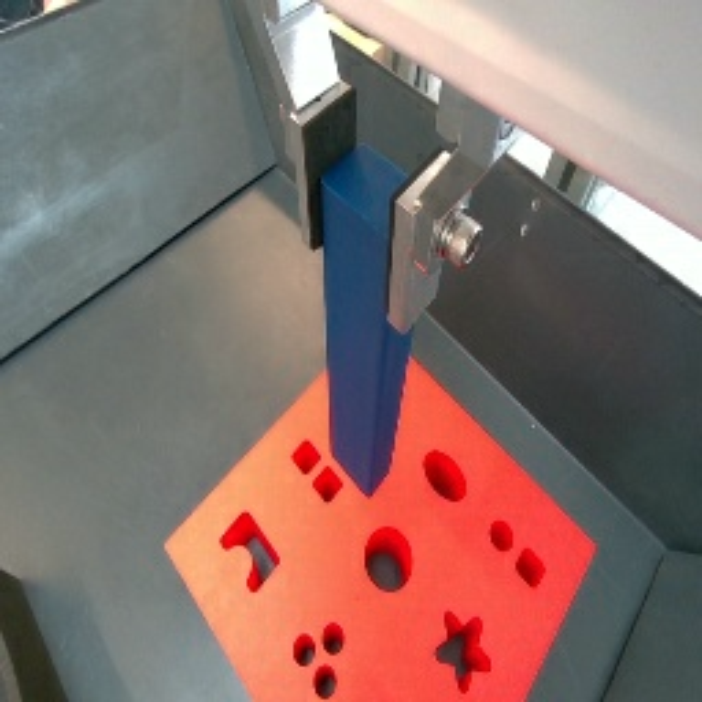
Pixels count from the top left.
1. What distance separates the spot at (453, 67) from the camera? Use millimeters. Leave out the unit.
76
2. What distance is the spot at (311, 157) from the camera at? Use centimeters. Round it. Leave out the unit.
13
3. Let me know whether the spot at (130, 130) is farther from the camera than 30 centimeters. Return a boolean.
True
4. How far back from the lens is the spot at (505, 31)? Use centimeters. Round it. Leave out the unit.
7
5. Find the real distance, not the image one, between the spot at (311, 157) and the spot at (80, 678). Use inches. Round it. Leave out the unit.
14
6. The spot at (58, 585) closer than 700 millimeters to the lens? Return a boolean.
True
